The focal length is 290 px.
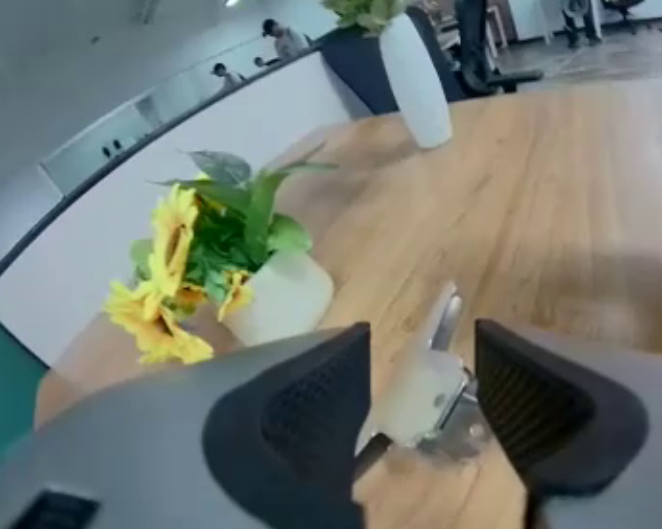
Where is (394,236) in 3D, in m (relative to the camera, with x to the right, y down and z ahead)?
(0.069, -0.029, 0.317)

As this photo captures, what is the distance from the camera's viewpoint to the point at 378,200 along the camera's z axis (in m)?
0.383

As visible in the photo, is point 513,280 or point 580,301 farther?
point 513,280

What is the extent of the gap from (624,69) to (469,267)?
2.986 m

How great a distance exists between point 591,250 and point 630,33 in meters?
4.451

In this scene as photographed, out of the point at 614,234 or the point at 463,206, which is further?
the point at 463,206

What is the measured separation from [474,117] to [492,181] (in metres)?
0.215

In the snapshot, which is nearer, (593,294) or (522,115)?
(593,294)

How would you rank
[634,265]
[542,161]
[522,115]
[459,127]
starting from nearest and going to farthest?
[634,265], [542,161], [522,115], [459,127]

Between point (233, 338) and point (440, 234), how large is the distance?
251 mm

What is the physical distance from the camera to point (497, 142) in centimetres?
33.1

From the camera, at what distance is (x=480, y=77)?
1.352m

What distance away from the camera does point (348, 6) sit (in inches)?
10.81

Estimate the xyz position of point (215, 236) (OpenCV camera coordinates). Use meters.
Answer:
(-0.094, -0.020, 0.242)

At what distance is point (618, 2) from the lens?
1.354 meters

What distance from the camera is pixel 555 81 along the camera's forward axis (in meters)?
1.714

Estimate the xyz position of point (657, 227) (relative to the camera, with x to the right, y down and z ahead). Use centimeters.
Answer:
(25.4, -1.0, 13.9)

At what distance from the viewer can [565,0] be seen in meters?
1.713

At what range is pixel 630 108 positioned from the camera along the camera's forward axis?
0.214 m

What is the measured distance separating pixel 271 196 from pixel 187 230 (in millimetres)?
77

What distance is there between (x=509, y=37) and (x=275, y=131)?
4.585 metres

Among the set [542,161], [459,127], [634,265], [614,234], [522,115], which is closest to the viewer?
[634,265]

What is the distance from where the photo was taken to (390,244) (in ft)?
1.020
